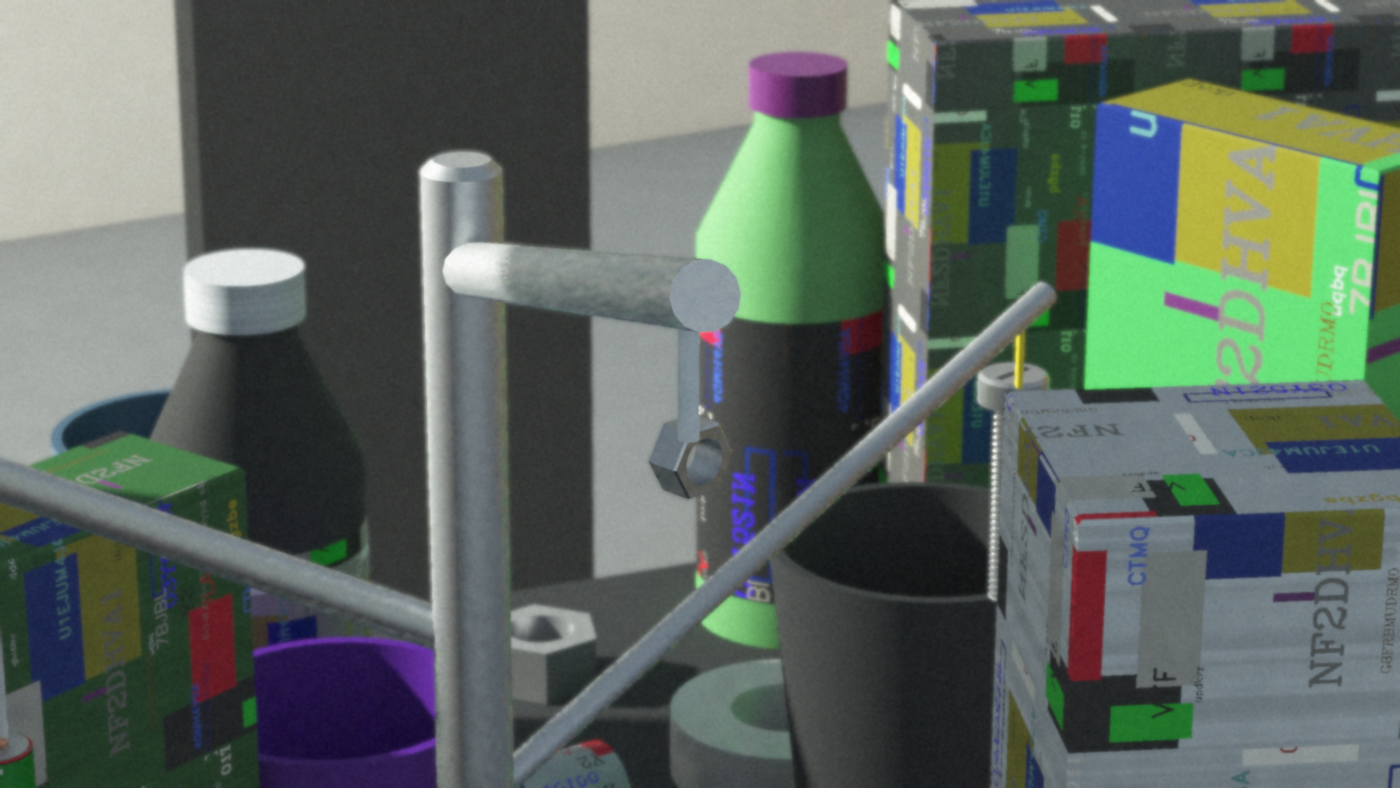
In terms of depth, which comes first from the camera: the point at (x=173, y=376) or the bottle at (x=788, y=319)? bottle at (x=788, y=319)
how far away is the bottle at (x=788, y=319) from the point at (x=1166, y=374)
Give it in millimeters. Leave out the unit. 144
Determine whether the nut at (x=551, y=654) is positioned farther from the camera than the point at (x=17, y=115). Return a boolean. False
Which one is closer to the lens, the point at (x=32, y=465) or the point at (x=1163, y=175), in this image? point at (x=32, y=465)
What's the camera's distance to the point at (x=836, y=253) (millimeters)? Leave out the unit. 1006
please estimate depth for the point at (x=1166, y=374)
Give it in millimeters. Leave out the unit. 906
